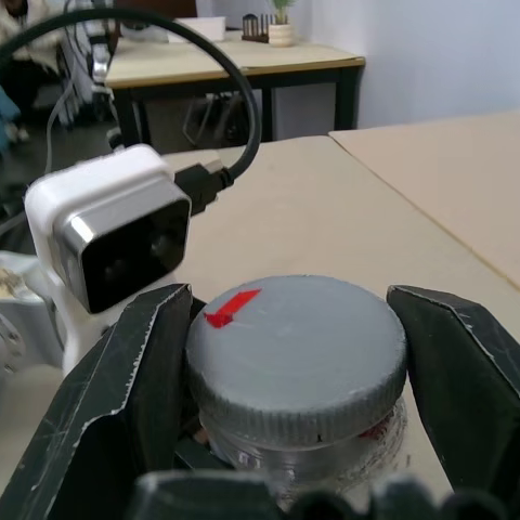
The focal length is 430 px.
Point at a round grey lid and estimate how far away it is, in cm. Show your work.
Pixel: (297, 358)
Edge pixels: (187, 362), (405, 362)
Size in pixels = 405 - 187 = 218 px
Physical size ≈ 4.3 cm
Distance = focal length × physical size / size in pixels = 430 × 4.3 / 218 = 8.5 cm
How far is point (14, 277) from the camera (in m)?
0.21
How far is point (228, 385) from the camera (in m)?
0.08
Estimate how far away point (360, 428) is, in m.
0.08
